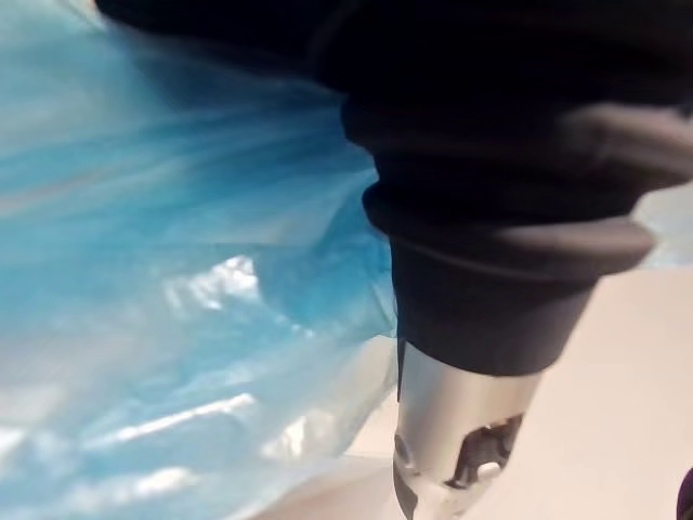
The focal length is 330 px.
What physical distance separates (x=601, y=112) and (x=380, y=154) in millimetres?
43

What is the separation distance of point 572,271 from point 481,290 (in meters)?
0.019

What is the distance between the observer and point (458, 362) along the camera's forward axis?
0.306 feet

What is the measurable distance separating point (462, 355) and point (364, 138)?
0.209 ft

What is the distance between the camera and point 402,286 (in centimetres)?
9.5

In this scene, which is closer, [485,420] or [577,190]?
[577,190]

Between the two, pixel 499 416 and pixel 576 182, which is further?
pixel 499 416

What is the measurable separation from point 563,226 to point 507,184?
1.5 centimetres

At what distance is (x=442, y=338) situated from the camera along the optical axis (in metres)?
0.092

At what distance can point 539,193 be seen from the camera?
0.067 meters

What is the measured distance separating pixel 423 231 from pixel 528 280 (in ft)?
0.086

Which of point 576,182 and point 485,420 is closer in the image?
point 576,182

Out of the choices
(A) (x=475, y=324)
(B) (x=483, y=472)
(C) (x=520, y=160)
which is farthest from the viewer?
(B) (x=483, y=472)

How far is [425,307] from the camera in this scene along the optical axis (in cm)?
9.1

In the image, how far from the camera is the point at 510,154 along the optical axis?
63 mm

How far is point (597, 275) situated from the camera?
0.259 ft

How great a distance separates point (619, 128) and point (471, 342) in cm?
5.6

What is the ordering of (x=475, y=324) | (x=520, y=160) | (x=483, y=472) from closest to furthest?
(x=520, y=160) < (x=475, y=324) < (x=483, y=472)

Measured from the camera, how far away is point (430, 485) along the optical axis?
125 millimetres

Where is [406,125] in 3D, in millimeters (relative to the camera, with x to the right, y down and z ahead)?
(11, -30, 70)

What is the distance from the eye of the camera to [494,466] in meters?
0.136

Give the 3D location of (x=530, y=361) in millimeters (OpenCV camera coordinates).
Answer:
(48, 26, 92)

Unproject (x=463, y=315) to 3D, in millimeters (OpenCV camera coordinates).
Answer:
(28, 12, 86)
